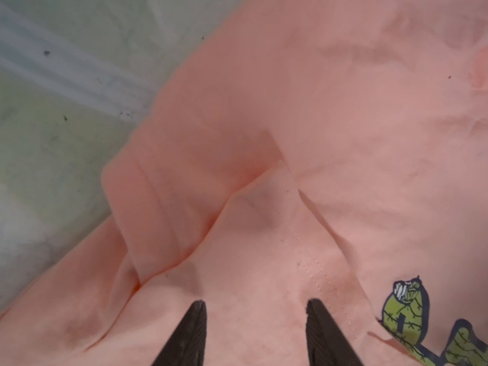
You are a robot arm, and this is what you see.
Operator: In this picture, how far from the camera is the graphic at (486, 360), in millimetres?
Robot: 217 mm
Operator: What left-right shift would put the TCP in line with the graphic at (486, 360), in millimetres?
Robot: right: 195 mm
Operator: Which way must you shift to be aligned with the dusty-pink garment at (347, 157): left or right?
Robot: right
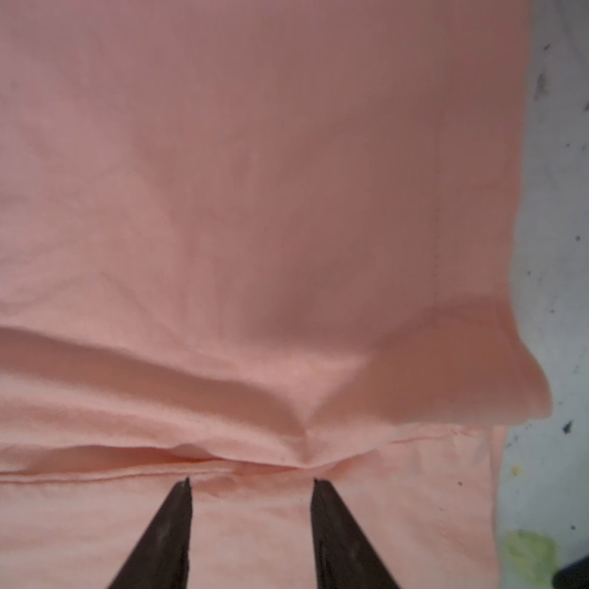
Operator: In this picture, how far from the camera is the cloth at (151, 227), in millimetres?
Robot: 115 mm
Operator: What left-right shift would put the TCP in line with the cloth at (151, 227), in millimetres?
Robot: left: 34 mm
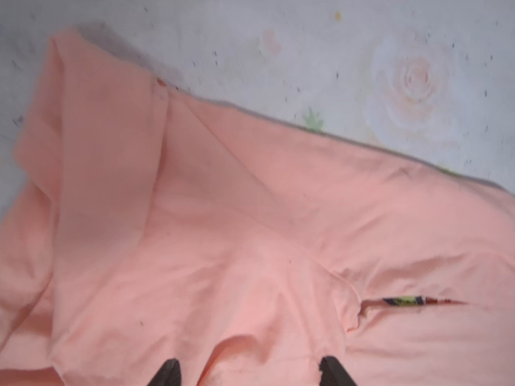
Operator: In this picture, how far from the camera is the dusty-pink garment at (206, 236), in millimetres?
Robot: 170 mm
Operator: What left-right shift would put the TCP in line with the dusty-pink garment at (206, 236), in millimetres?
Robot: left: 27 mm
